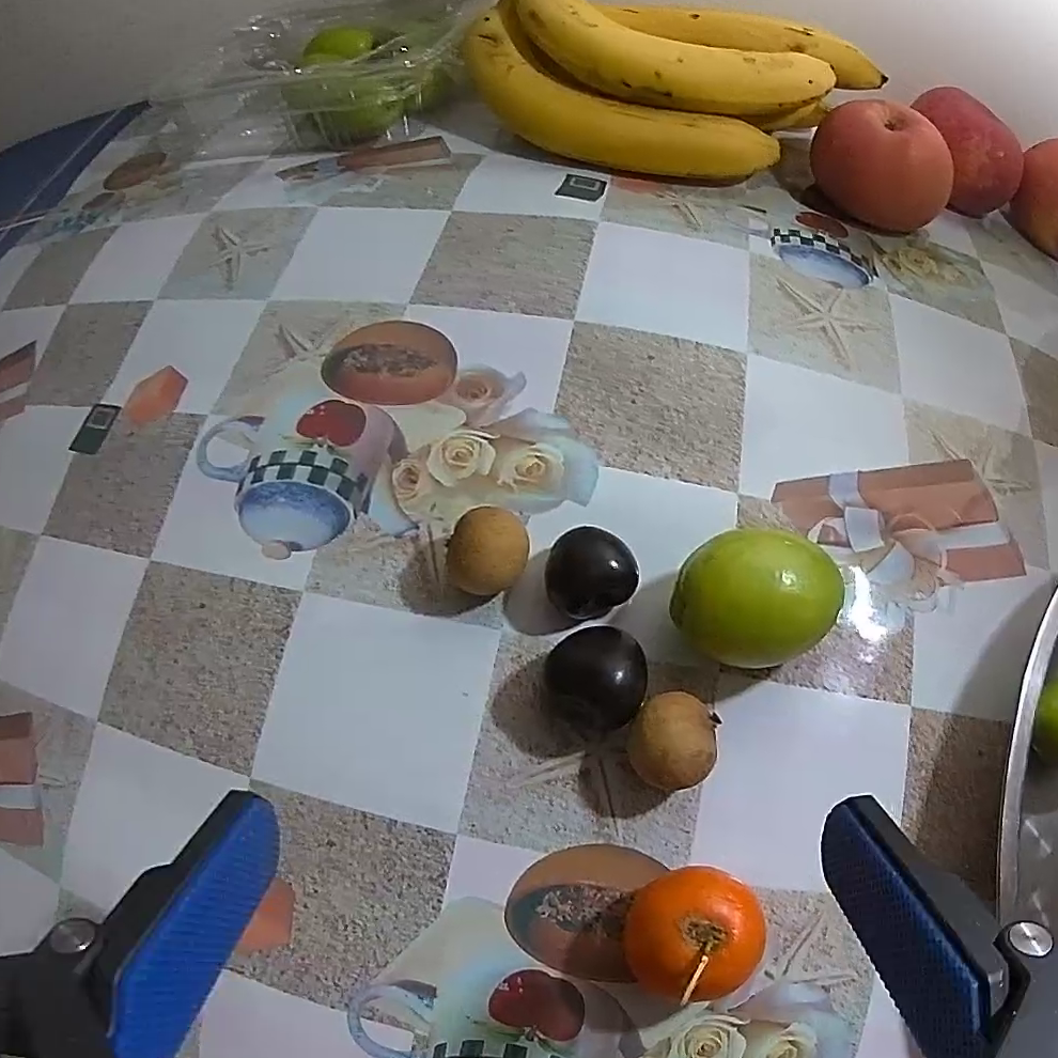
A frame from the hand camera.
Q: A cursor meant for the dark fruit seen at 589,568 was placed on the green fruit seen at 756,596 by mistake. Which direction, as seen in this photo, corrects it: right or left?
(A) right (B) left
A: B
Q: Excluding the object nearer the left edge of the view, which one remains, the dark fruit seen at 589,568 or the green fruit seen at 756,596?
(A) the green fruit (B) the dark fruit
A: A
